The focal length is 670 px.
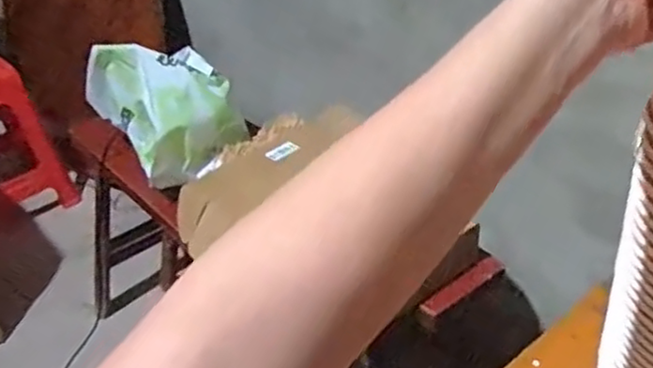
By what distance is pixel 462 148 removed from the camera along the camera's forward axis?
278 millimetres

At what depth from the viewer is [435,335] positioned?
1.21 metres

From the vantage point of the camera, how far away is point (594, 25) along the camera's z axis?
0.29 m

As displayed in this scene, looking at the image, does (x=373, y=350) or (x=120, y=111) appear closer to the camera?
(x=373, y=350)

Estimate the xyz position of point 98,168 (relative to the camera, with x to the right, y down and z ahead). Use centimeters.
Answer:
(-50.7, -3.4, 148.7)

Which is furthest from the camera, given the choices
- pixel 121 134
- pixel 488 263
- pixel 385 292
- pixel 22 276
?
pixel 22 276

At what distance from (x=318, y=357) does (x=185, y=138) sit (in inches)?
39.08

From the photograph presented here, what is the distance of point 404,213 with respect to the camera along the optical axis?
26.7 centimetres

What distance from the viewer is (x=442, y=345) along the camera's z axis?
121.0 centimetres

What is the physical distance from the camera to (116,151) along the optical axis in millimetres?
1431

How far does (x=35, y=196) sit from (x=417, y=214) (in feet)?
6.99

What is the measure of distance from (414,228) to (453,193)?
0.02 m

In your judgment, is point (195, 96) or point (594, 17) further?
point (195, 96)

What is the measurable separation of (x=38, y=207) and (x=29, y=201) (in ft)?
0.12

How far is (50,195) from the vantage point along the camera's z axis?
2.19 metres

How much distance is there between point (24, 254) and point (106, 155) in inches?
21.80

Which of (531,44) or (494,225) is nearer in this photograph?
(531,44)

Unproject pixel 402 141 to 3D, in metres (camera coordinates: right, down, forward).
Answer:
(0.031, -0.017, 0.274)

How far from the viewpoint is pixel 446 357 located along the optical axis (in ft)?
4.00

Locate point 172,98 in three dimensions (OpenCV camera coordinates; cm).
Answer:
(-28.0, -15.6, 121.7)

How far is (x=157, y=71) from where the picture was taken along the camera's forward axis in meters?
1.29

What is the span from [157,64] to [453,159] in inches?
43.55

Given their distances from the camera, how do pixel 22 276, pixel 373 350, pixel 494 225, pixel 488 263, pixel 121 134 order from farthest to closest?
1. pixel 22 276
2. pixel 121 134
3. pixel 494 225
4. pixel 373 350
5. pixel 488 263
